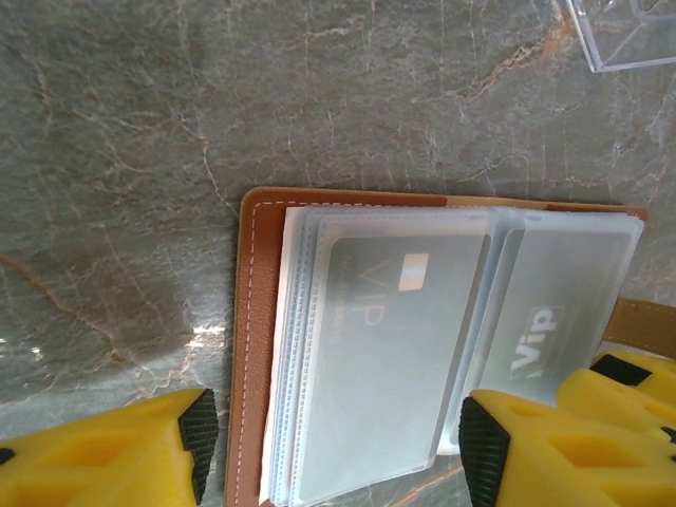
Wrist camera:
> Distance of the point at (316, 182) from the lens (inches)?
Close to 4.1 inches.
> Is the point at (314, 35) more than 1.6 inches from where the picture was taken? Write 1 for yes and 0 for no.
1
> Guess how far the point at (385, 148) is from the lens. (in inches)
I'd estimate 4.3 inches.
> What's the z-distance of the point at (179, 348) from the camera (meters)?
That's 0.105 meters.
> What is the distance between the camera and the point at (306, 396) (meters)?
Somewhere near 0.116 meters.
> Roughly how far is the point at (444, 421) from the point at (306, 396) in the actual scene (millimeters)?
I'd say 59 millimeters.
